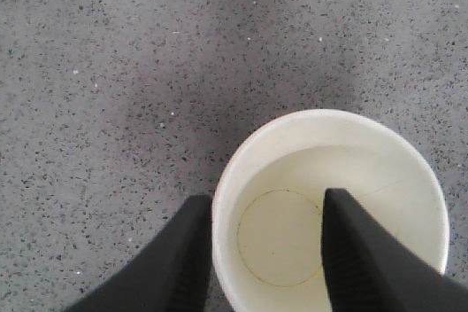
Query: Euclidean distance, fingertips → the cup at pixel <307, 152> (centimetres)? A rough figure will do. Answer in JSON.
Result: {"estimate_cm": 9}
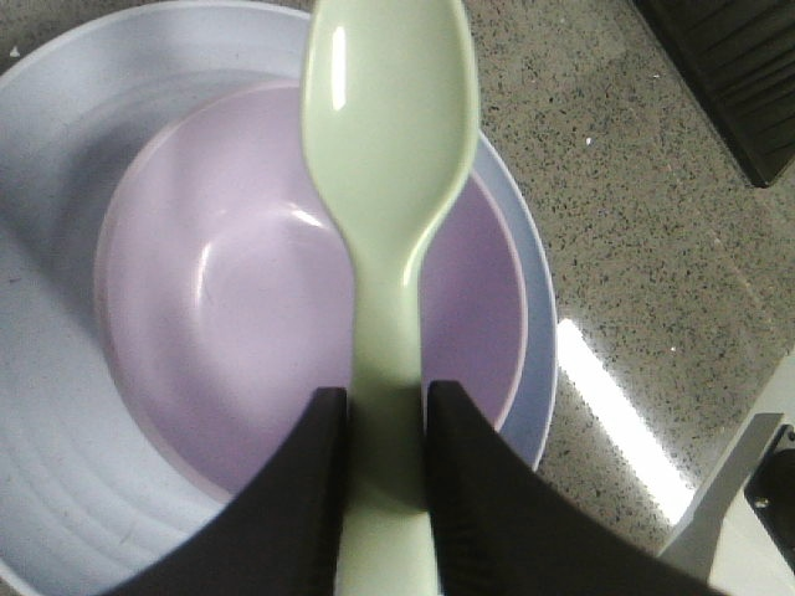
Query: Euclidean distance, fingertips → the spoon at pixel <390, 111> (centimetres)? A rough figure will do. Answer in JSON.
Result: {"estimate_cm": 6}
